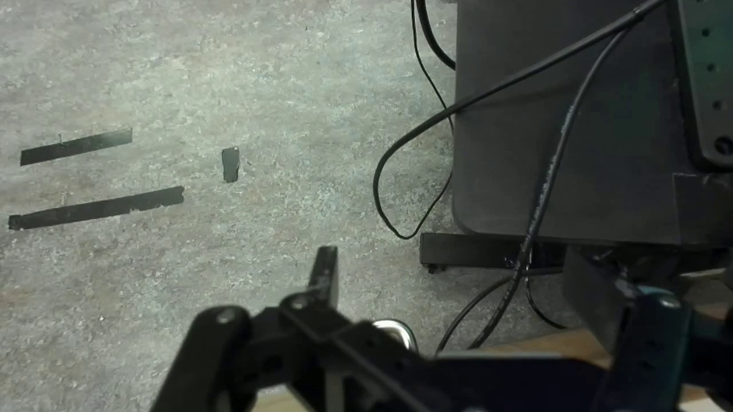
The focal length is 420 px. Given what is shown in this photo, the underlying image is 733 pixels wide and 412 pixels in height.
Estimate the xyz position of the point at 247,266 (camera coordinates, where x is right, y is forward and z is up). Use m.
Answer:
(-0.292, 1.018, -0.146)

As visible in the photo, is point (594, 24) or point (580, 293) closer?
point (580, 293)

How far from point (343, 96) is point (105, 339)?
2.765 ft

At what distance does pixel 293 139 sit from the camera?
110.1 centimetres

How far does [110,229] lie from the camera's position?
109.9 centimetres

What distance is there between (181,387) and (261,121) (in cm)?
110.5

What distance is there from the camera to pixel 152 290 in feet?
3.392

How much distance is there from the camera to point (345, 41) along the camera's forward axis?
1165 millimetres

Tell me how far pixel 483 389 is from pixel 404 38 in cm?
117.5

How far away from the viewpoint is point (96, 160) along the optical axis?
3.826 ft

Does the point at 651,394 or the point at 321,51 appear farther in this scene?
the point at 321,51

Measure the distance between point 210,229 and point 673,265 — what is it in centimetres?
98.6

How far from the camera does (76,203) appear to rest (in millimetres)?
1136

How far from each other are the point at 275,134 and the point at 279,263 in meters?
0.345

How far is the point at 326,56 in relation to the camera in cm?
116.1

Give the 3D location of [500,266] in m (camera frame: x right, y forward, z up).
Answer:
(0.287, 0.906, -0.130)

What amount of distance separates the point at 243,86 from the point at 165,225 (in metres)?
0.430

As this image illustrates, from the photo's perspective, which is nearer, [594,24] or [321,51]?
[594,24]

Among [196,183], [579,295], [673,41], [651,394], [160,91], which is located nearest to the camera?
[651,394]

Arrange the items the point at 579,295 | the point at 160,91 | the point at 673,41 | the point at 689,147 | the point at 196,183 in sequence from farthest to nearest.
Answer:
1. the point at 160,91
2. the point at 196,183
3. the point at 673,41
4. the point at 689,147
5. the point at 579,295

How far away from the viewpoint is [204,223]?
1066 millimetres

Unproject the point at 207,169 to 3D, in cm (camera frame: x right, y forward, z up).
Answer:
(-42.5, 111.0, 9.8)

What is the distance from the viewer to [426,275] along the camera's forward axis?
0.952 metres
